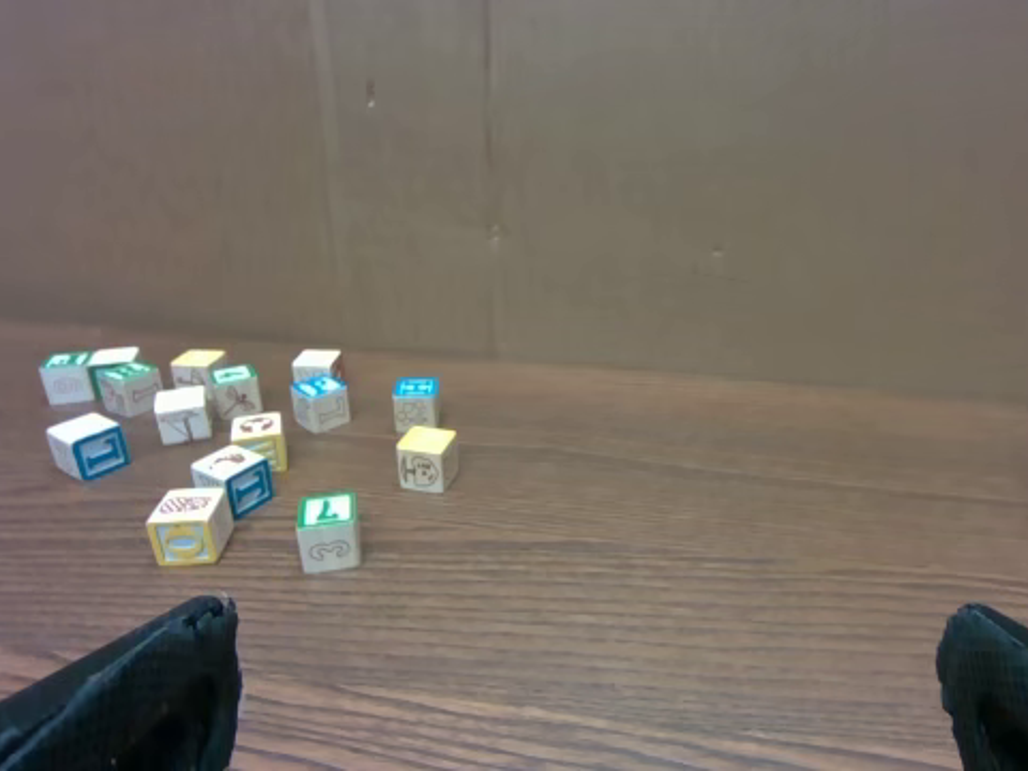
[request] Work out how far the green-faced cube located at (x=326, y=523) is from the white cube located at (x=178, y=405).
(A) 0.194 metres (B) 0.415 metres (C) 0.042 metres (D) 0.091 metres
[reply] A
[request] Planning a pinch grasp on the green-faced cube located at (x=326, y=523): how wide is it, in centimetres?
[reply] 3.1 centimetres
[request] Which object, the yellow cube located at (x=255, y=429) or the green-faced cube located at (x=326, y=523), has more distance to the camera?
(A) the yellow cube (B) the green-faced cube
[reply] A
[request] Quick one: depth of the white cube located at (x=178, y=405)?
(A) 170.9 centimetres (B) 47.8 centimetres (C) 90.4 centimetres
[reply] B
